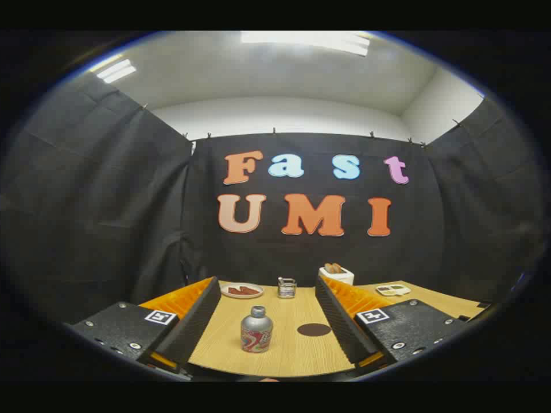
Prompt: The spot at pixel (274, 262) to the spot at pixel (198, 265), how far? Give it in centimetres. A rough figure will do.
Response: 52 centimeters.

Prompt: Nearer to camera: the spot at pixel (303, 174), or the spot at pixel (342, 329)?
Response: The spot at pixel (342, 329).

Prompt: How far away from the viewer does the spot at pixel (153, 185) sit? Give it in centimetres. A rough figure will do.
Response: 98 centimeters.

